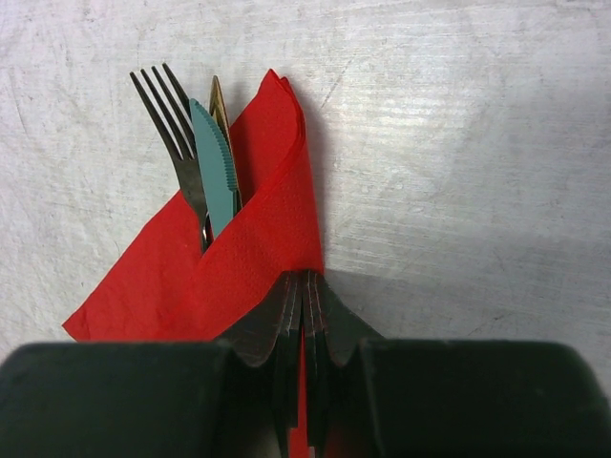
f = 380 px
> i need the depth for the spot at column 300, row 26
14 cm
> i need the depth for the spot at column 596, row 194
11 cm
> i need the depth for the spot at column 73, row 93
19 cm
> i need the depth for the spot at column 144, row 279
19 cm
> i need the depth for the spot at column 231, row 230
15 cm
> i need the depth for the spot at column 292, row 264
15 cm
